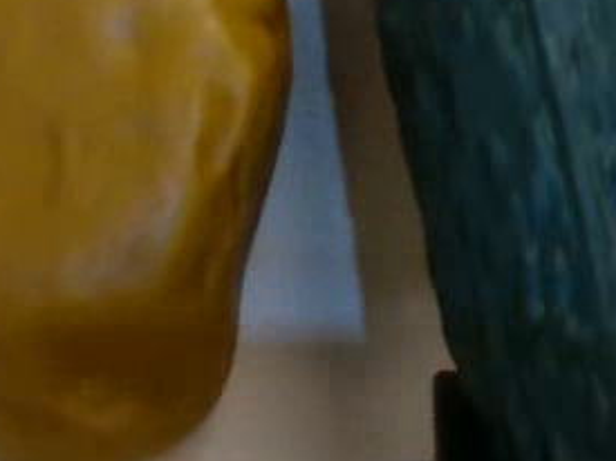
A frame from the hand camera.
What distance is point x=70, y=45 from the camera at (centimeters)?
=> about 18.6 centimeters
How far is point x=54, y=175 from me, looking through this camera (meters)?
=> about 0.183 meters
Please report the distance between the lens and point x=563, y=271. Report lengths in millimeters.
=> about 140 millimeters
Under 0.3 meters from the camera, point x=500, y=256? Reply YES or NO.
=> YES
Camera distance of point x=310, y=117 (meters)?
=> about 0.223 meters
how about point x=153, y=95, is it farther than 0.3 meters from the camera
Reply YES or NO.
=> NO
